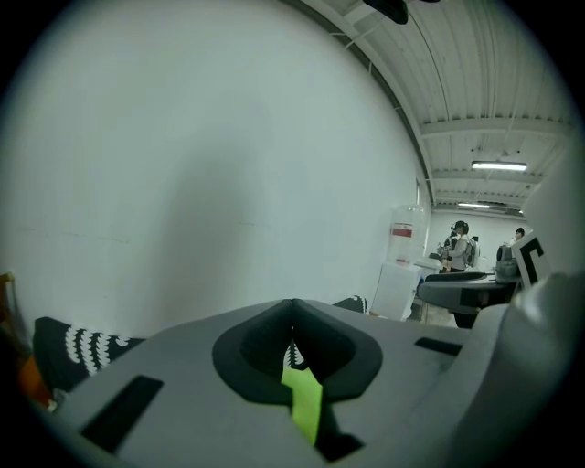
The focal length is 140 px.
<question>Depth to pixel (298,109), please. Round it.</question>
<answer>44 centimeters</answer>
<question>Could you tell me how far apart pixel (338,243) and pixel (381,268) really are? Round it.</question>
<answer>72 centimeters</answer>
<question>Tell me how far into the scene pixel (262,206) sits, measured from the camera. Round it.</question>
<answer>42 centimeters</answer>
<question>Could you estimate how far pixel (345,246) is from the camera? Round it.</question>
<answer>68 centimeters</answer>
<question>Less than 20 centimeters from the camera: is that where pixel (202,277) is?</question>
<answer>nope</answer>
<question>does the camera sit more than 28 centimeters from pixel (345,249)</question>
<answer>yep</answer>
